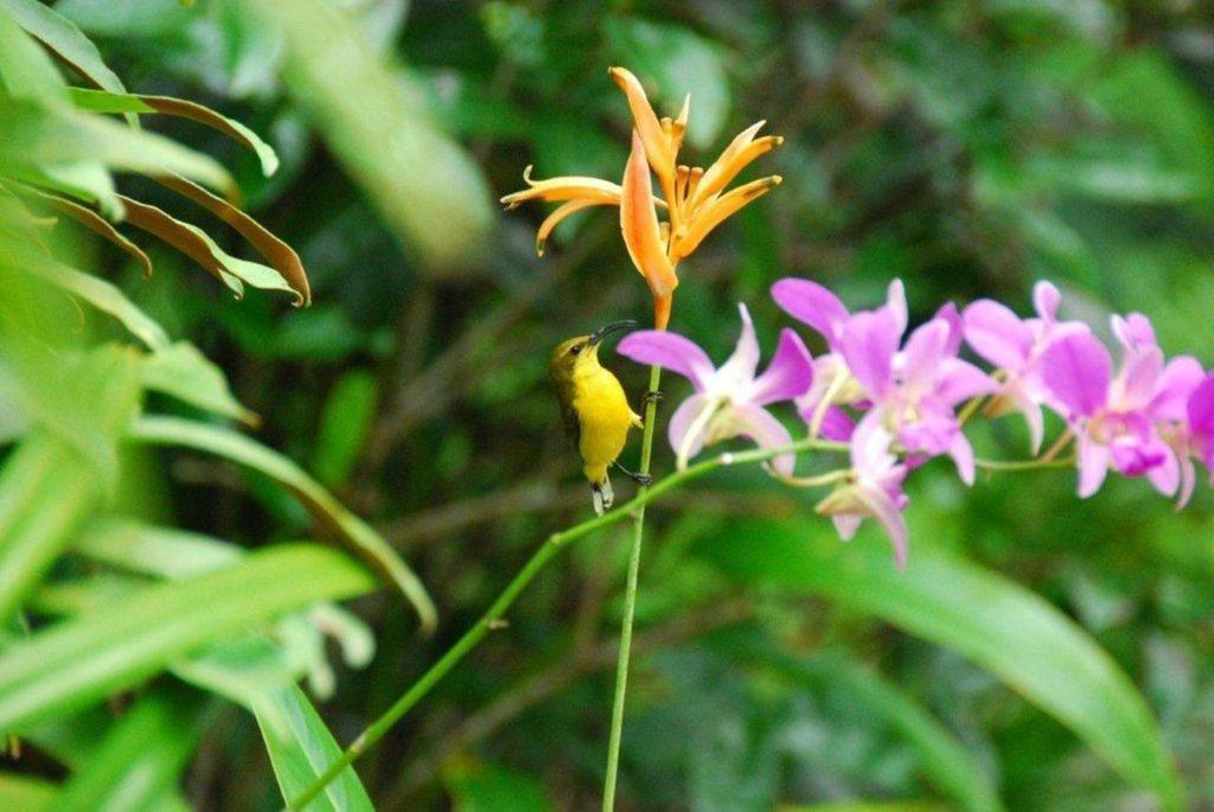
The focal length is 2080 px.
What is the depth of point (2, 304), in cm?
59.2
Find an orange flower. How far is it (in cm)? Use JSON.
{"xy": [640, 202], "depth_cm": 80.1}
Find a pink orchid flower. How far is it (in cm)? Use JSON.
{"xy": [727, 388], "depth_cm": 86.8}
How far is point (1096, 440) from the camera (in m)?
0.89
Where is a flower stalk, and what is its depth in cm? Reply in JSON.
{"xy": [628, 606], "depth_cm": 79.5}
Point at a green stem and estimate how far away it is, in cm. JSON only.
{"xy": [521, 584], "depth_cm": 78.5}
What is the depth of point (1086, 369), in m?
0.88
